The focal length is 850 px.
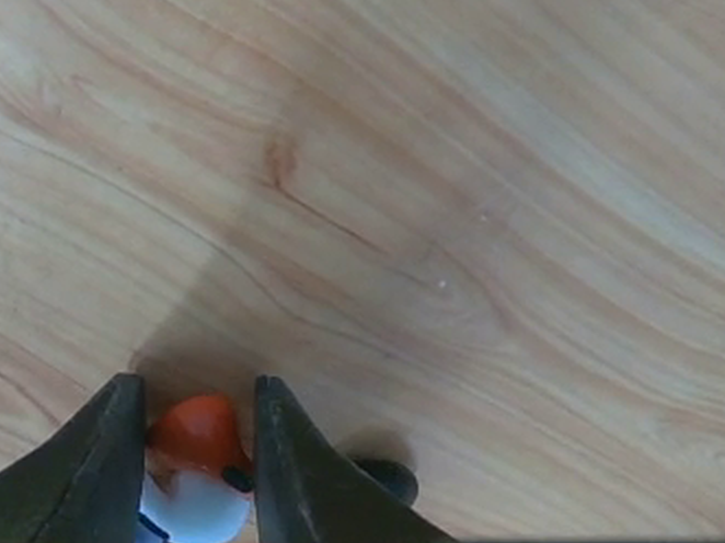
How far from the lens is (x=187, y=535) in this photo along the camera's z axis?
0.153 m

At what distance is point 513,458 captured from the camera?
0.165 m

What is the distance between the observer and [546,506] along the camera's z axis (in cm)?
17.2

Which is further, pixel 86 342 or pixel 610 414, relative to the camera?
pixel 610 414

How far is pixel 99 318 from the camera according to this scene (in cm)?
14.0

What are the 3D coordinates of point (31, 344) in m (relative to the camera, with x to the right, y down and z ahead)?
(-0.057, 0.013, 0.141)

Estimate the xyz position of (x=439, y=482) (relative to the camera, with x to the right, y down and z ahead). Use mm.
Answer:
(14, 40, 166)

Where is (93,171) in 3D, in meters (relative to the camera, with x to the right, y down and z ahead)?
(-0.042, -0.016, 0.128)

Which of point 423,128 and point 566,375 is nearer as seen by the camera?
point 423,128

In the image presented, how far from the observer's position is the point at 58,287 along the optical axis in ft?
0.447

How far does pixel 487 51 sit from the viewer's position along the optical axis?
0.128 m

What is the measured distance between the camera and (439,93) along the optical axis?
130 mm

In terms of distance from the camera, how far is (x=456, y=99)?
0.131 meters

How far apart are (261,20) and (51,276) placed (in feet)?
0.177

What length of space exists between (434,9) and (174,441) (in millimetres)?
82

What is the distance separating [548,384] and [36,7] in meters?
0.106

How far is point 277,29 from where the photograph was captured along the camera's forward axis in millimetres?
122

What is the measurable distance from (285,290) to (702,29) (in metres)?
0.073

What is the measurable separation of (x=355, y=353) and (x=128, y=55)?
6.3cm

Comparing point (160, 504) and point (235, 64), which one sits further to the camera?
point (160, 504)

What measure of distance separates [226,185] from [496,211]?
0.043m
